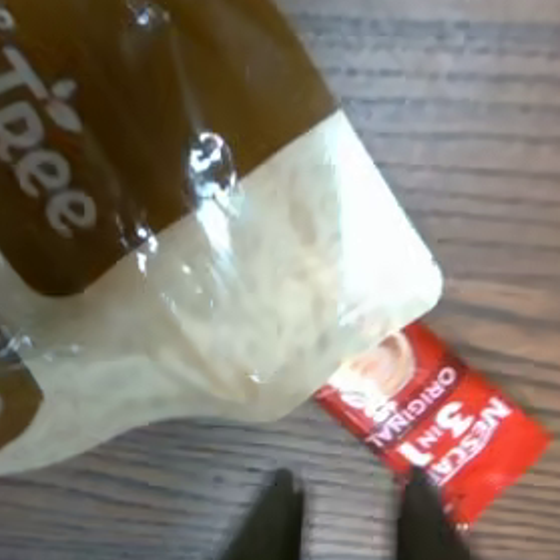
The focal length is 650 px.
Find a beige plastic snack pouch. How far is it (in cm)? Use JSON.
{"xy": [53, 215], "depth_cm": 11.5}
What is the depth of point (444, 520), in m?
0.075
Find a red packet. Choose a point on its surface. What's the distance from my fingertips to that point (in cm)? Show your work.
Where the fingertips would meet: pixel (337, 501), depth ≈ 9.5 cm
Red packet: pixel (414, 402), depth ≈ 14.4 cm
Ahead = object depth - fingertip depth = 14.4 - 9.5 = 4.9 cm
Right of the fingertips ≈ 1.6 cm
Down from the fingertips ≈ -0.5 cm
Total distance = √(ahead² + right² + down²) = √(4.9² + 1.6² + (-0.5)²) = 5.2 cm
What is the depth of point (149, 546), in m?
0.152
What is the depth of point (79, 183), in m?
0.115
